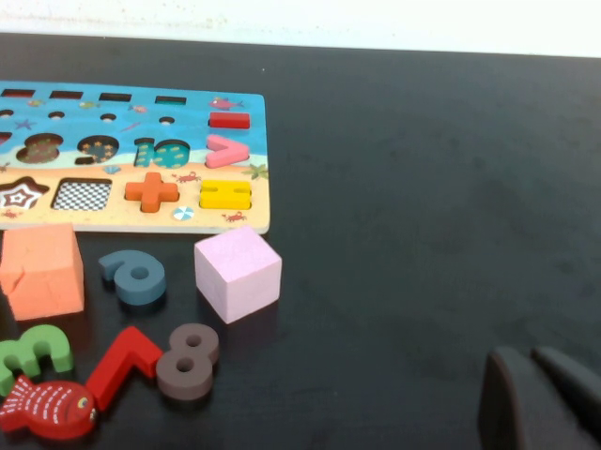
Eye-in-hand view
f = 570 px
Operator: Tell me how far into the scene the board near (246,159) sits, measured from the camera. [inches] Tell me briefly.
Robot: 14.5 in, roughly.
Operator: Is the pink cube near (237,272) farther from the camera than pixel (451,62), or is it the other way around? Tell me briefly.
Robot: I'd go with pixel (451,62).
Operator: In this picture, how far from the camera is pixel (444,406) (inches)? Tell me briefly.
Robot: Pixel (444,406) sits about 9.9 in away.
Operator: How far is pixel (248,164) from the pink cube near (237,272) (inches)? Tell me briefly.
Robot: Approximately 4.8 in.
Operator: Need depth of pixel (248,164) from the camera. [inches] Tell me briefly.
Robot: 14.4 in.
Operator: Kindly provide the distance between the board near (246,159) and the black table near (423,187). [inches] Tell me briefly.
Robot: Straight line: 4.6 in.
